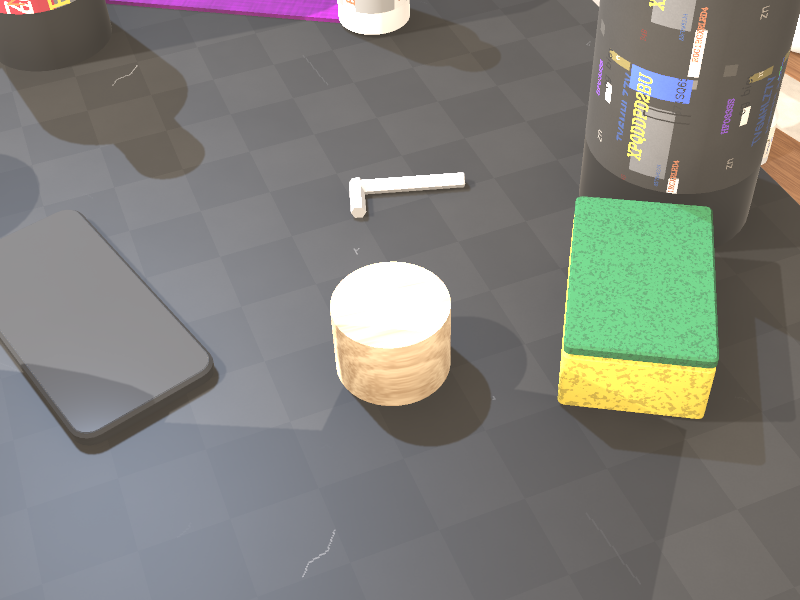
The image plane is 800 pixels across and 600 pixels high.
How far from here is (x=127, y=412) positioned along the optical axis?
488 mm

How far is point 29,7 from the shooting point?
0.658 m

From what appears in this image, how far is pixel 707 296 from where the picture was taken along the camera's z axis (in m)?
0.482

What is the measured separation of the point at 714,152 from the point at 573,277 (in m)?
0.091

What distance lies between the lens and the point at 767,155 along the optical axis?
2032mm

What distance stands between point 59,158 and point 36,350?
0.507 feet

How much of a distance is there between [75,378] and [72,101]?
230 millimetres

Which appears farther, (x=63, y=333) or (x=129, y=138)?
(x=129, y=138)

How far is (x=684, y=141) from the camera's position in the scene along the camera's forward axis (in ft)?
1.669

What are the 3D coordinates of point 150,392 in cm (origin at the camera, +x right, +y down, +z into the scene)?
(-11.1, 4.1, 49.6)

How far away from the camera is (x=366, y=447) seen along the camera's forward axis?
18.95 inches

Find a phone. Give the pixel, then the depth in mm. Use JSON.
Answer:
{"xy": [91, 329], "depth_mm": 524}

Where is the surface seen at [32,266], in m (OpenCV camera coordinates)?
(-0.182, -0.017, 0.555)

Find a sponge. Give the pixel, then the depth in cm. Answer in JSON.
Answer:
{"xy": [640, 308], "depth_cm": 47.9}

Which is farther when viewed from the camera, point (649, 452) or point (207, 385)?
point (207, 385)

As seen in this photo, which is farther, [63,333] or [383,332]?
[63,333]

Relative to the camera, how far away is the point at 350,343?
1.563 feet

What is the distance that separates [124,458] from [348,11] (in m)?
0.340

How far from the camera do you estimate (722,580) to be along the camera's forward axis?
1.417ft
